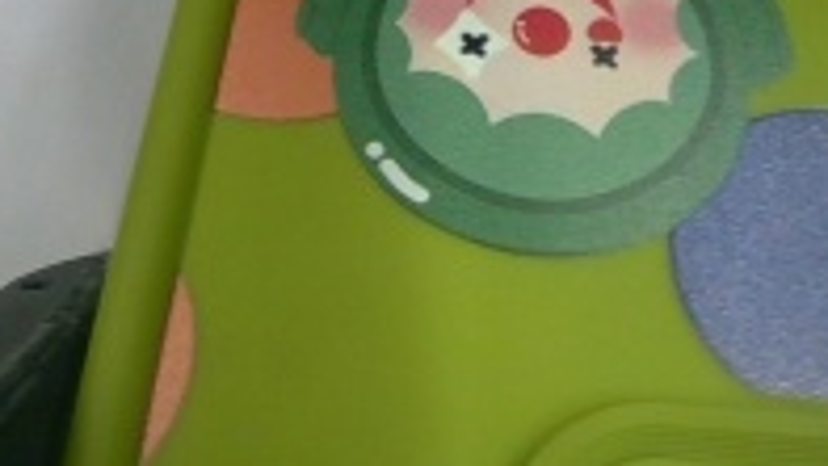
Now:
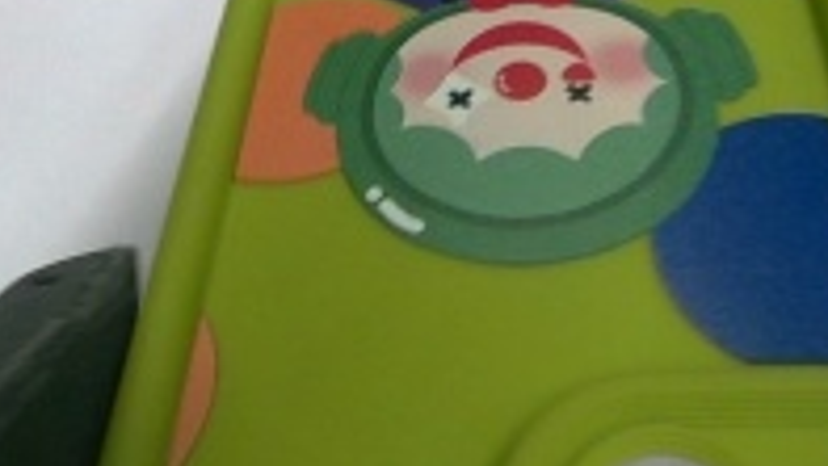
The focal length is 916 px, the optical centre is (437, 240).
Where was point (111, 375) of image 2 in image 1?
on the gripper
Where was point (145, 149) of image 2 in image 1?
out of view
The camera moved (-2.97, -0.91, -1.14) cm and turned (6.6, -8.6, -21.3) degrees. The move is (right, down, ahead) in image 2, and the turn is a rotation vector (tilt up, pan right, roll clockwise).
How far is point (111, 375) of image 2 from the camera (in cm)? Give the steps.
Match in image 1: it moves with the camera, so can't triangulate
Depth by eye: about 7.8 cm
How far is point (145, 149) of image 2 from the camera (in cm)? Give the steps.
Match in image 1: out of view, so can't triangulate
Depth by eye: about 20.9 cm
